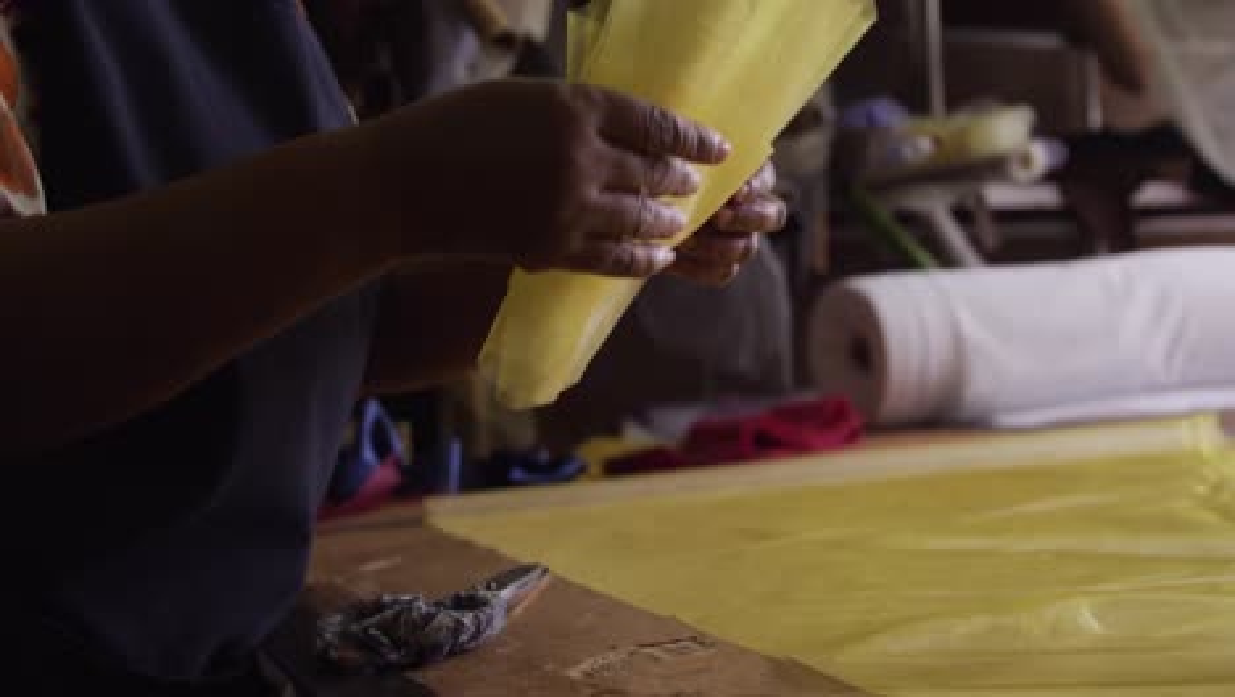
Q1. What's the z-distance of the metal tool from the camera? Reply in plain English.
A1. The metal tool lies at roughly 1.33 m from the camera.

